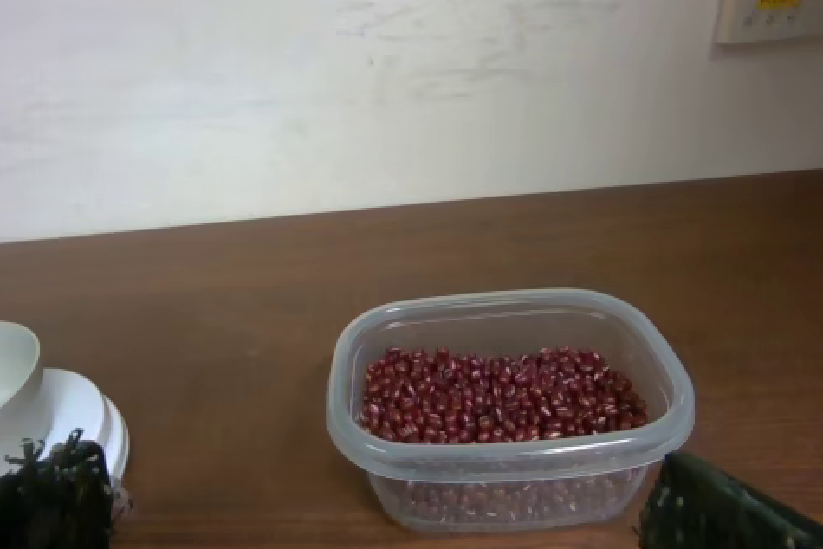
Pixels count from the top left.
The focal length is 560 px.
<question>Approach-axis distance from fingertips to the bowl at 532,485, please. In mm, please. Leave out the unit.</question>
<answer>106</answer>
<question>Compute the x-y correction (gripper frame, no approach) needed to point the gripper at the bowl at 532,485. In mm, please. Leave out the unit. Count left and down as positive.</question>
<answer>[-61, 110]</answer>
